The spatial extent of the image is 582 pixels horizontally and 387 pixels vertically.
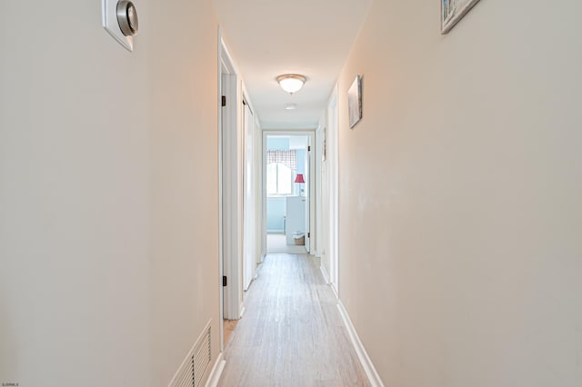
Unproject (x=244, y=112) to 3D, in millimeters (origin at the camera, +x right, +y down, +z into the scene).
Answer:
(-495, -860, 3562)

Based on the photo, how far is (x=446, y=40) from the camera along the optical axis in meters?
1.05

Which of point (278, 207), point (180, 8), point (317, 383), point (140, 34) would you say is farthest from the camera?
point (278, 207)

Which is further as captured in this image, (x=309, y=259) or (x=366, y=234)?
(x=309, y=259)

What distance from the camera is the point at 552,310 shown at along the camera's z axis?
62 centimetres

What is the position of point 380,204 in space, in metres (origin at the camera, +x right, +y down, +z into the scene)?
(0.50, 0.06, 1.89)

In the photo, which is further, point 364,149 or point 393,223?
point 364,149

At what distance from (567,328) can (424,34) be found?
1047 millimetres

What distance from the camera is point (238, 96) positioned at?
3098 millimetres

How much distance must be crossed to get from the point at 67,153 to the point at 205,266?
131cm

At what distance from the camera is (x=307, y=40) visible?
255 cm

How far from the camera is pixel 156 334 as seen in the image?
115 cm

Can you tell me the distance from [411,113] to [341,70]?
1982 mm

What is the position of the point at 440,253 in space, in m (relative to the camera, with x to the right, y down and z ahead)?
(0.49, 0.20, 1.11)

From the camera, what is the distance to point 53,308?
64 cm

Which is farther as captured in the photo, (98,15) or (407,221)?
(407,221)

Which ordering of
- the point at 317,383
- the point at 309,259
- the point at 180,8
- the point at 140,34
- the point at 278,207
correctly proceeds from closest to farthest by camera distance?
the point at 140,34 → the point at 180,8 → the point at 317,383 → the point at 309,259 → the point at 278,207

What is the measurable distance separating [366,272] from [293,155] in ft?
24.0

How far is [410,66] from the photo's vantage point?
140 centimetres

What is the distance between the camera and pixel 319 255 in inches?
234

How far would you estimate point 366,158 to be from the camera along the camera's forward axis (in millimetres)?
2254

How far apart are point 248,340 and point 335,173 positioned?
6.63ft

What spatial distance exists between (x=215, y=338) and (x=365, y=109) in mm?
1783
